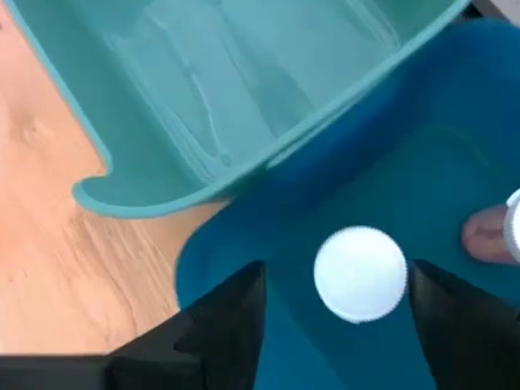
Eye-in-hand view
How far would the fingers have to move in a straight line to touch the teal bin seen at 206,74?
12.7 cm, roughly.
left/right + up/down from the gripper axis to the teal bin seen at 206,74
Aligning the claw with the teal bin seen at 206,74 in the gripper frame takes 5.5 cm to the left and 5.0 cm up.
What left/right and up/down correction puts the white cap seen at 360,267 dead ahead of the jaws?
Move 0.6 cm to the right and 0.6 cm up.
